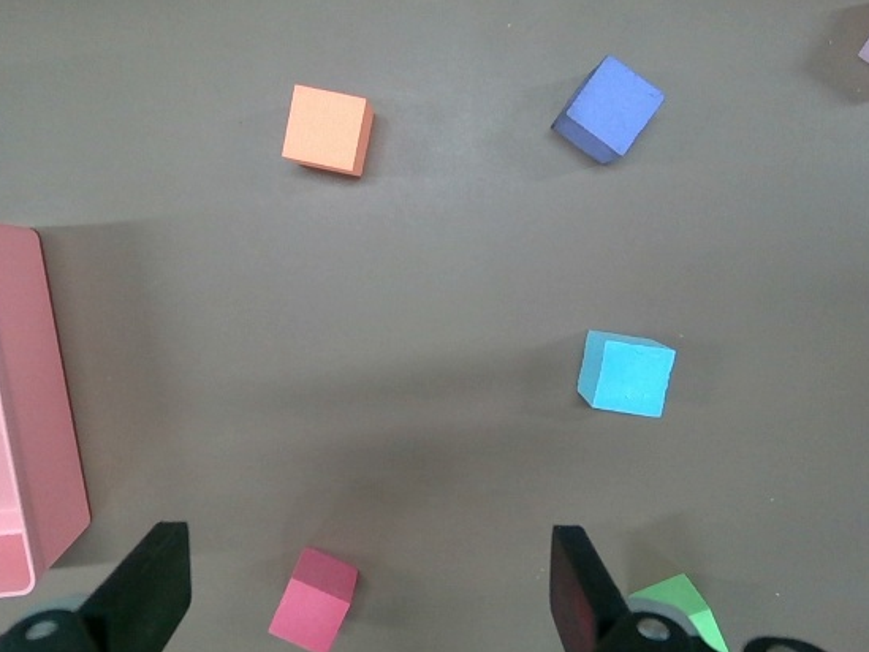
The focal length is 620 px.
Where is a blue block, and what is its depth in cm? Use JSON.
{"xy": [613, 106], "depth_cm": 48.8}
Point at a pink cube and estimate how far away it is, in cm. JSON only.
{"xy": [314, 608], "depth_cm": 54.3}
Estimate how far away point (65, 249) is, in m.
0.576
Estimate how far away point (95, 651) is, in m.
0.100
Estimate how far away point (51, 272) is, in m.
0.579
